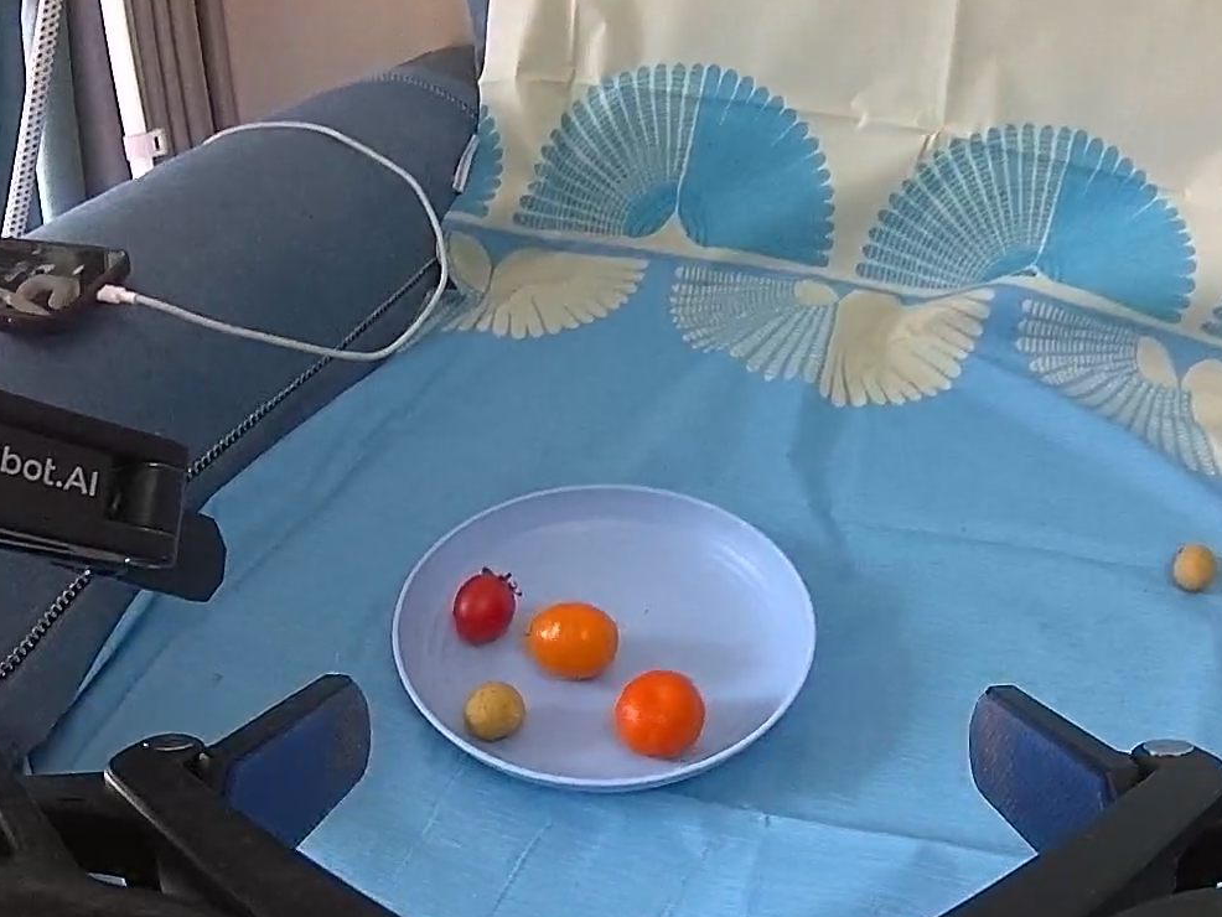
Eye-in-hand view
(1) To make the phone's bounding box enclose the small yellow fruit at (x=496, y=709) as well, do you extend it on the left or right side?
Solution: right
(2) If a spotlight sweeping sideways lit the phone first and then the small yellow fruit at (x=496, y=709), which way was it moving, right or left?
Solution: right
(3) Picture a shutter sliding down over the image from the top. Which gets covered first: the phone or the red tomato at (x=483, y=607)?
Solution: the phone
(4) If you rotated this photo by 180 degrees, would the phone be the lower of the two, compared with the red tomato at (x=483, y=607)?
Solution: yes
